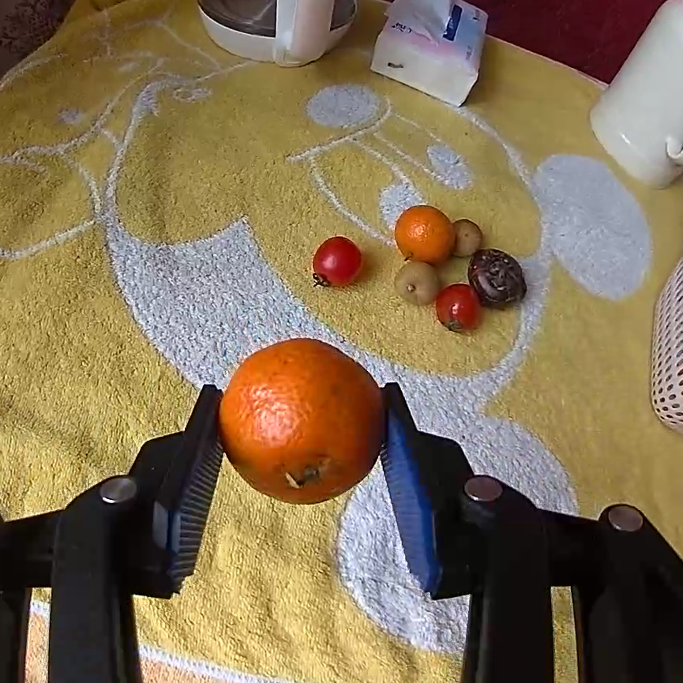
Is the claim 'the yellow terry towel at 122,227 is not on the left side of the photo' correct? Answer: no
To bring the yellow terry towel at 122,227 to the middle of the view, should the viewport pan left or right? Answer: left
